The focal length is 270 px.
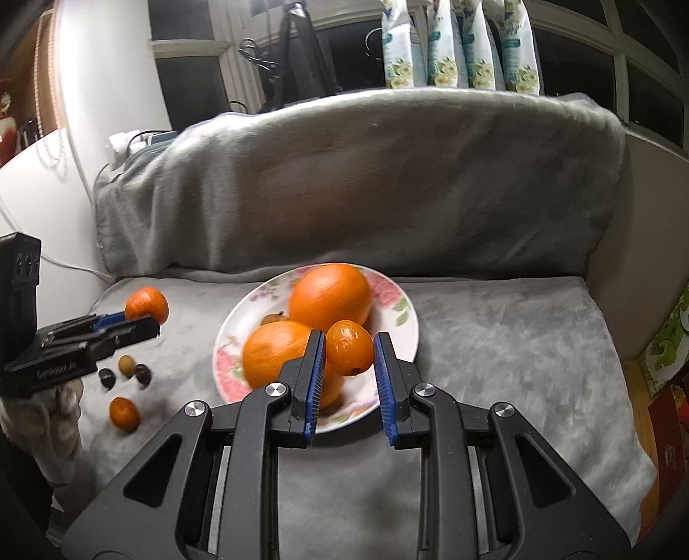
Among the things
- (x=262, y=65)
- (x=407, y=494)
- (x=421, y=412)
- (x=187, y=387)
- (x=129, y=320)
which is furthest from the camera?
(x=262, y=65)

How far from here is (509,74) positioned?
25.5 cm

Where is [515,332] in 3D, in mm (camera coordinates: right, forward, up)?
(152, 200, -54)

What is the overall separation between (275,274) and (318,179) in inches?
5.67

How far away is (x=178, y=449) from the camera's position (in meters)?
0.049

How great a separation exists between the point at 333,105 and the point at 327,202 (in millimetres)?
96

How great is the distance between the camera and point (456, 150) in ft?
0.649

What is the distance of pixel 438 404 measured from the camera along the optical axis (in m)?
0.068

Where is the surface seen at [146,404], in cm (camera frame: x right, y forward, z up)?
(-21.6, 19.9, -14.3)

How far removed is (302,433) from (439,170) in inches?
8.78

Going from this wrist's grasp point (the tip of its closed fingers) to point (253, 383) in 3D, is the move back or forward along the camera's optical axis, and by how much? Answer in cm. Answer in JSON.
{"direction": "forward", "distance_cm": 2.2}

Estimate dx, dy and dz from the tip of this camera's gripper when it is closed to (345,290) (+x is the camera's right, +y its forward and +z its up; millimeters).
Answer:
(-2, 75, 22)

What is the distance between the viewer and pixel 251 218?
0.917ft

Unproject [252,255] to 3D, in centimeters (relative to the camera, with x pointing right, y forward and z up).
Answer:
(-11.9, 32.5, 2.1)

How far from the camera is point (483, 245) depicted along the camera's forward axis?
0.245 meters

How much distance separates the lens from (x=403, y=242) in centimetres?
26.9

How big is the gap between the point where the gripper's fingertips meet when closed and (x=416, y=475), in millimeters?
106

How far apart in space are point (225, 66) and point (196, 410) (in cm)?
116.3

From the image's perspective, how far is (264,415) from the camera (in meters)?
0.063

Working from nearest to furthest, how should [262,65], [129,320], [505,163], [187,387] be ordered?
1. [129,320]
2. [505,163]
3. [187,387]
4. [262,65]

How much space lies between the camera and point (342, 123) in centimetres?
20.7

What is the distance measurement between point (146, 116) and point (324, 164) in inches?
24.49

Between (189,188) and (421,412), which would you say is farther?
(189,188)

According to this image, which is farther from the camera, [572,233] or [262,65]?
[262,65]

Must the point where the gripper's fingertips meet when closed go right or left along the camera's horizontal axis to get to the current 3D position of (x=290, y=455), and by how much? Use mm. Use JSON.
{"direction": "left", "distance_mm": 41}

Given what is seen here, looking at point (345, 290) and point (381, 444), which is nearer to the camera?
point (381, 444)

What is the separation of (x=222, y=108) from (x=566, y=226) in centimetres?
112.5
